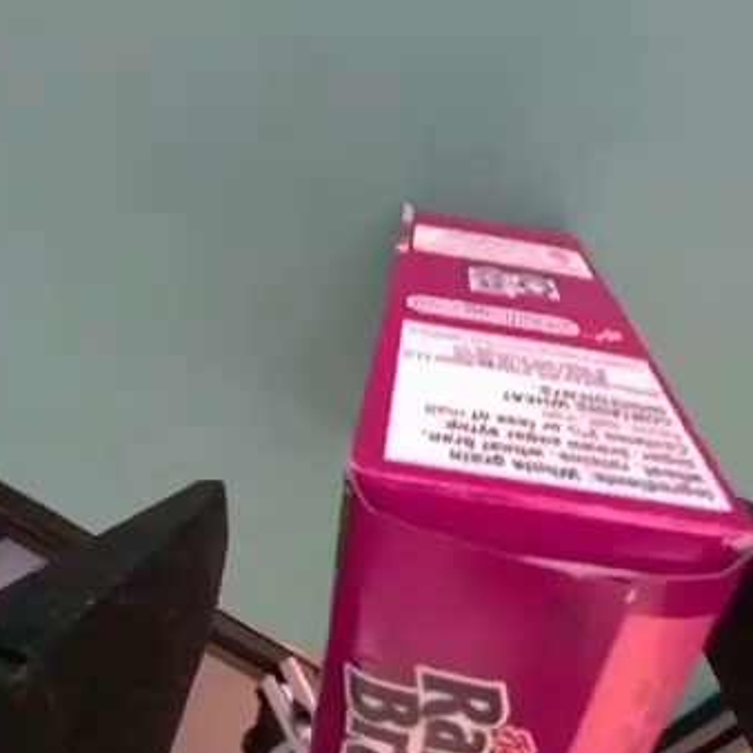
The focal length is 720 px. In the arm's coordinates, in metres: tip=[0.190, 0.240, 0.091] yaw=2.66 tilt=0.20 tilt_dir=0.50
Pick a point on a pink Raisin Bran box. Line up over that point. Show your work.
Pink Raisin Bran box: pixel (523, 523)
Where the gripper would land: (465, 522)
Error right in the picture ≈ 0.005 m
Error up in the picture ≈ 0.024 m
Picture right, in the arm's axes = (cos(yaw), sin(yaw)) = (cos(2.66), sin(2.66)) = (-0.886, 0.463)
Picture up, in the arm's axes = (-sin(yaw), cos(yaw)) = (-0.463, -0.886)
Move = error right × picture right + error up × picture up = 0.005 × (-0.886, 0.463) + 0.024 × (-0.463, -0.886) = (-0.016, -0.019) m
New position = tip + move = (0.190, 0.240) + (-0.016, -0.019) = (0.174, 0.221) m
Length of the move = √((-0.016)² + (-0.019)²) = 0.025 m
Lined up before moving (within 0.02 m)? 0.025 ≥ 0.02, so no
